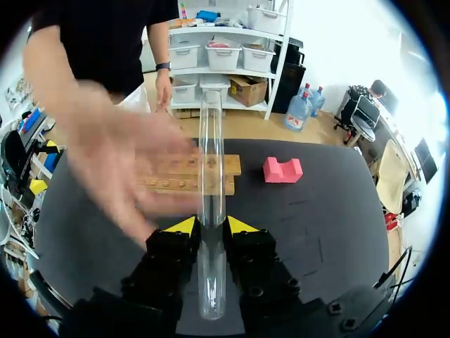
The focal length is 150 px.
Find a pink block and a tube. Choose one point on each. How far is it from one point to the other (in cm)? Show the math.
Pink block: pixel (277, 172), depth ≈ 28.3 cm
Tube: pixel (211, 257), depth ≈ 9.2 cm
Gap across the image ≈ 13.6 cm
Depth gap = 28.3 - 9.2 = 19.1 cm
Straight-line distance = √(gap across the image² + depth gap²) = √(13.6² + 19.1²) = 23.4 cm
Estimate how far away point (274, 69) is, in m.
1.23
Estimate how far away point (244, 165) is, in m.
0.34
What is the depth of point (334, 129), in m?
1.67
